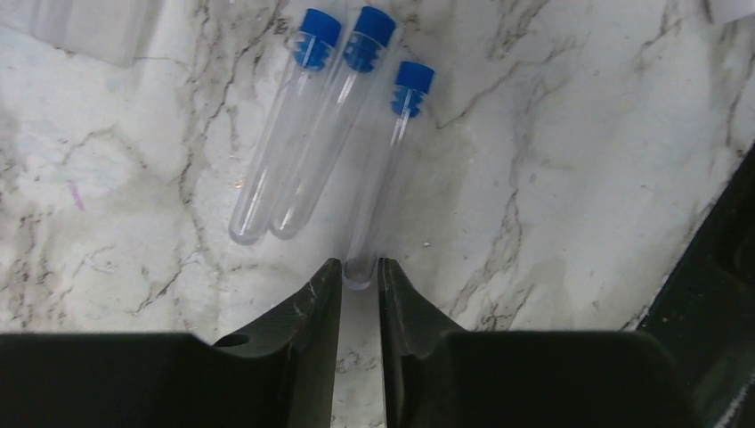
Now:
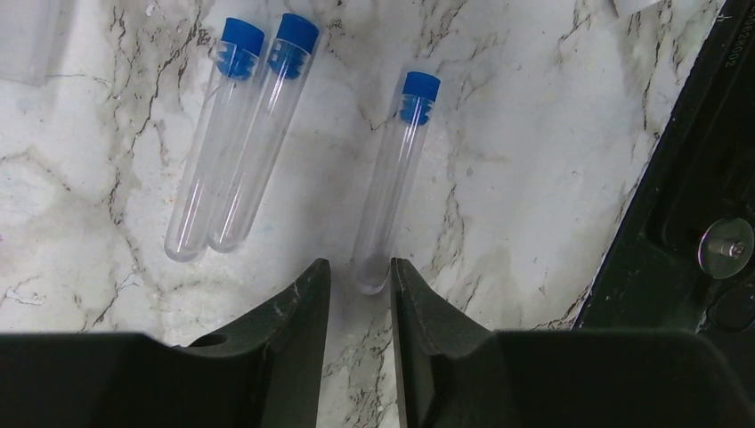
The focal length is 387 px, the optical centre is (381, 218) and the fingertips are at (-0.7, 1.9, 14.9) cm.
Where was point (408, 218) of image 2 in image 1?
[466, 220]
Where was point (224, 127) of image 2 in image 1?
[294, 117]
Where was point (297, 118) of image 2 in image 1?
[365, 111]
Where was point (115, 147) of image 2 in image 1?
[190, 129]
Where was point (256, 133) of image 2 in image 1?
[324, 124]
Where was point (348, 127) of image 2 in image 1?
[414, 125]
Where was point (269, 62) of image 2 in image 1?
[344, 55]
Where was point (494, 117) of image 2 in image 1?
[565, 123]
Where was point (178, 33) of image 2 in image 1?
[257, 21]
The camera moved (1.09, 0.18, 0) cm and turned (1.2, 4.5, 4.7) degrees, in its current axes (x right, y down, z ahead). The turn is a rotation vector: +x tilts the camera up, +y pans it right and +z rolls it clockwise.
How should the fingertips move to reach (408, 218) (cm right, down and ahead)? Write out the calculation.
Match in image 1: (466, 220)
Lens distortion: small
Corrected for the turn = (466, 220) rotated by (-1.2, -4.5, -4.7) degrees = (435, 222)
Shift in x = 435 − 408 = 27 px
Pixels from centre = 435 − 381 = 54 px
Depth = (focal length × move right − pixels from centre × move ahead) / shift = (387 × 1.09 − 54 × 0) / 27 = (421.83 − 0) / 27 = 421.83 / 27 = 15.6 cm
Right of the camera = (x − centre x) × depth / focal length = (408 − 381) × 15.6 / 387 = 1.1 cm
Down from the camera = (y − centre y) × depth / focal length = (218 − 218) × 15.6 / 387 = 0.0 cm
From the fingertips = (right, down, depth) − fingertips = (1.1, 0.0, 15.6) − (-0.7, 1.9, 14.9) = (1.8, -1.9, 0.7) cm
Is that point where the fingertips would close? no
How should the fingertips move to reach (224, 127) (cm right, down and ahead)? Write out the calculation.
Match in image 1: (294, 117)
Lens distortion: small
Corrected for the turn = (294, 117) rotated by (-1.2, -4.5, -4.7) degrees = (254, 132)
Shift in x = 254 − 224 = 30 px
Pixels from centre = 254 − 381 = -127 px
Depth = (focal length × move right − pixels from centre × move ahead) / shift = (387 × 1.09 − (-127) × 0) / 30 = (421.83 − 0) / 30 = 421.83 / 30 = 14.1 cm
Right of the camera = (x − centre x) × depth / focal length = (224 − 381) × 14.1 / 387 = -5.7 cm
Down from the camera = (y − centre y) × depth / focal length = (127 − 218) × 14.1 / 387 = -3.3 cm
From the fingertips = (right, down, depth) − fingertips = (-5.7, -3.3, 14.1) − (-0.7, 1.9, 14.9) = (-5.0, -5.2, -0.8) cm
Is that point where the fingertips would close? no
